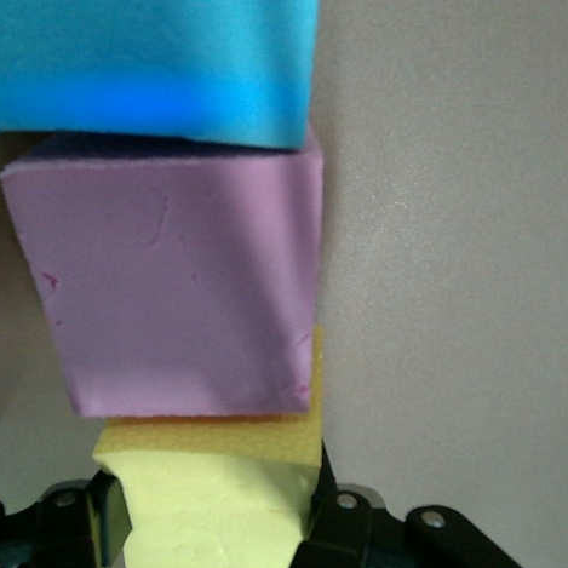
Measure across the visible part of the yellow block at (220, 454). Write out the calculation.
Physical span ≈ 5.8 cm
Endpoints: (95, 454), (320, 454)
Apparent span = 320 - 95 = 225 px
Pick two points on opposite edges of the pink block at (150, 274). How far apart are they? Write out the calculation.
Physical span ≈ 5.8 cm
Endpoints: (34, 276), (316, 272)
Apparent span = sqrt((316 - 34)^2 + (276 - 272)^2) = 282 px
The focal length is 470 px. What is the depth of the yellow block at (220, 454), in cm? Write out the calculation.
Depth = focal length * physical span / apparent span = 470 * 5.8 / 225 = 12.1 cm
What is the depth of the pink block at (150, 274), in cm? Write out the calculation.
Depth = focal length * physical span / apparent span = 470 * 5.8 / 282 = 9.7 cm
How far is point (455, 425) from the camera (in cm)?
19.8
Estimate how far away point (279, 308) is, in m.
0.101
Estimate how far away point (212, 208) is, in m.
0.089
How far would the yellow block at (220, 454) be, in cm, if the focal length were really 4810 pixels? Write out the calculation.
Depth = focal length * physical span / apparent span = 4810 * 5.8 / 225 = 124.0 cm
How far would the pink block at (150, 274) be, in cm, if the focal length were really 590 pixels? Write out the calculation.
Depth = focal length * physical span / apparent span = 590 * 5.8 / 282 = 12.1 cm
